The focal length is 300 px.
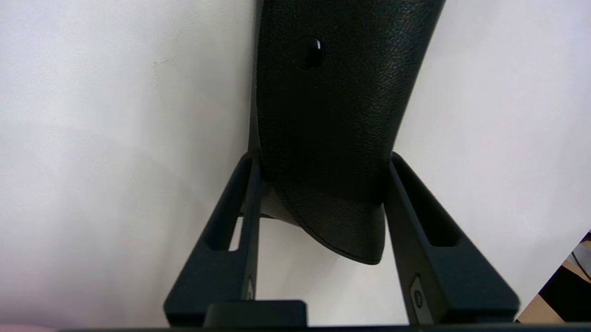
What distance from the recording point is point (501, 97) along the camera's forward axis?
16.4cm

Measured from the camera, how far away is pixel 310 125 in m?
0.119

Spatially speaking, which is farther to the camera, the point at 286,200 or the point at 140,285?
the point at 140,285

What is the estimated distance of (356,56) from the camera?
10.7 cm

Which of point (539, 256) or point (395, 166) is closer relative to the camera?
point (395, 166)

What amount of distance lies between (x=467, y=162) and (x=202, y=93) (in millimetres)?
152

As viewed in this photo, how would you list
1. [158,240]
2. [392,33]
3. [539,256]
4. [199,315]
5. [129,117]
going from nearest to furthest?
[199,315] < [392,33] < [129,117] < [158,240] < [539,256]

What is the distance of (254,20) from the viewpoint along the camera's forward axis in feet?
0.395

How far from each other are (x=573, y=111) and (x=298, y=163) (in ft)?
0.590

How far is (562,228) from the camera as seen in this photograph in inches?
8.87

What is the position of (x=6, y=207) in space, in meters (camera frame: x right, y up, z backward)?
(-0.125, -0.016, -0.126)

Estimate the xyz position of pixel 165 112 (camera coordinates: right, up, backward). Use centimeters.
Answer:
(-5.7, 2.5, -12.7)

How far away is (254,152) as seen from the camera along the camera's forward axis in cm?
13.4

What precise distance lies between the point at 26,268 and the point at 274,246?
11.8cm

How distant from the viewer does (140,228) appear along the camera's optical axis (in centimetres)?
14.5

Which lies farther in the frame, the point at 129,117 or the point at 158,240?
the point at 158,240

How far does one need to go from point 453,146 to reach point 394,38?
9.2 cm

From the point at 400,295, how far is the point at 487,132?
0.408 feet

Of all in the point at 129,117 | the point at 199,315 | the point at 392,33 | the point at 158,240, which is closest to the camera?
the point at 199,315

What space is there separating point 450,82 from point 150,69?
0.142m

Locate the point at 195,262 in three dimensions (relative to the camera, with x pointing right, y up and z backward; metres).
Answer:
(-0.029, -0.025, -0.081)

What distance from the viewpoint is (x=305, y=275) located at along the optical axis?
18.3 centimetres

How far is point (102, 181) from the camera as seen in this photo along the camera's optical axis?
132mm
